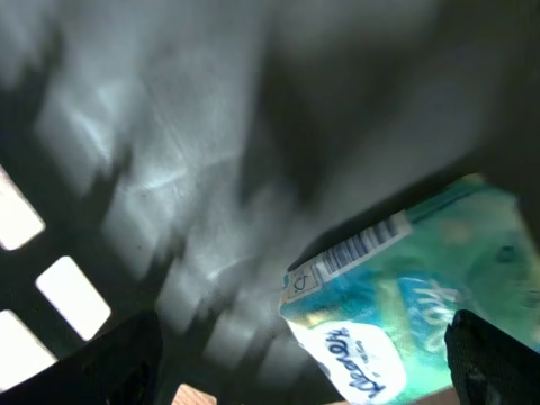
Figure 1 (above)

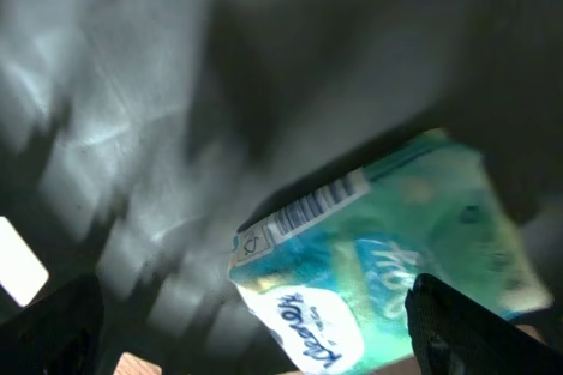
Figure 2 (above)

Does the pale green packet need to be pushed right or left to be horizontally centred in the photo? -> left
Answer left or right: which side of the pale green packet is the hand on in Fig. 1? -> left
